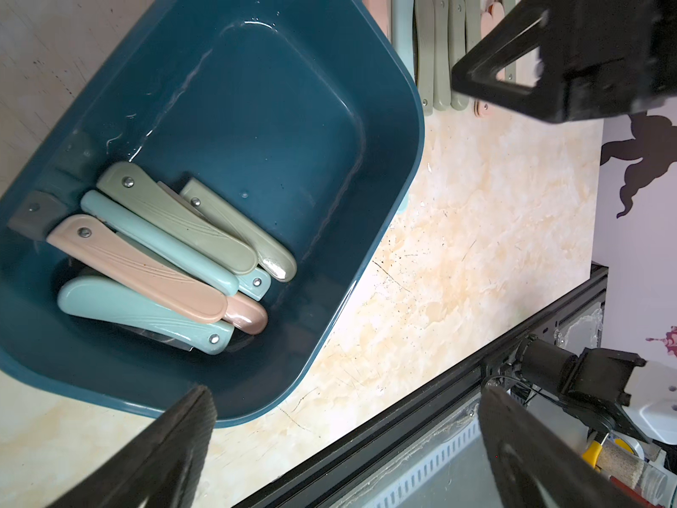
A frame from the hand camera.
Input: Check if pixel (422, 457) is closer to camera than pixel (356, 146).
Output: No
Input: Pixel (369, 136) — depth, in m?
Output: 0.243
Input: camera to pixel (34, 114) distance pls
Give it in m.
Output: 0.152
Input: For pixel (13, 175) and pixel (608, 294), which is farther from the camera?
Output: pixel (608, 294)
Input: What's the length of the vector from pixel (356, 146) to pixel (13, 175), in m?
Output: 0.217
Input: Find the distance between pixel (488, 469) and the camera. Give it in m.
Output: 0.462
